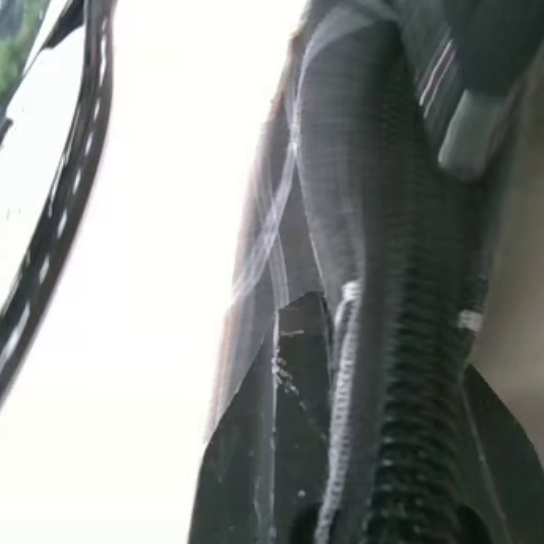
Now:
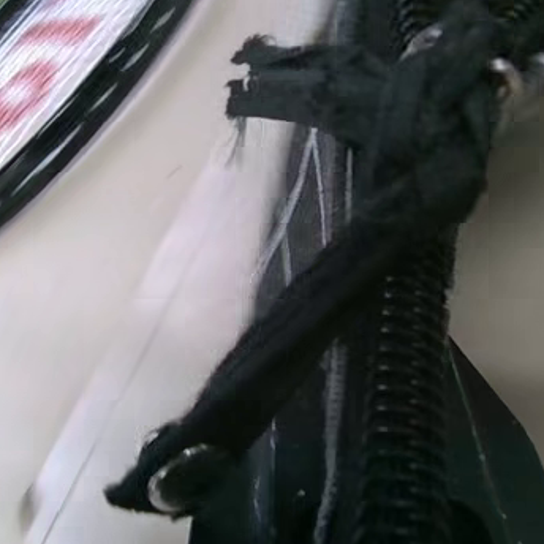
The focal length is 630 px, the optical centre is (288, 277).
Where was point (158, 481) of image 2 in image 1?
on the gripper
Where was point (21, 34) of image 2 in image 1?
out of view
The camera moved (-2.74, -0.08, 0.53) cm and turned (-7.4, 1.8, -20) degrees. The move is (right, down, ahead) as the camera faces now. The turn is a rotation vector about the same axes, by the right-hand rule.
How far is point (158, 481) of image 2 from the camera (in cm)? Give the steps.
In image 1: it moves with the camera, so can't triangulate
Estimated depth ≈ 6.4 cm
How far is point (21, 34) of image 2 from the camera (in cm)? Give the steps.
In image 1: out of view, so can't triangulate
Estimated depth ≈ 41.3 cm
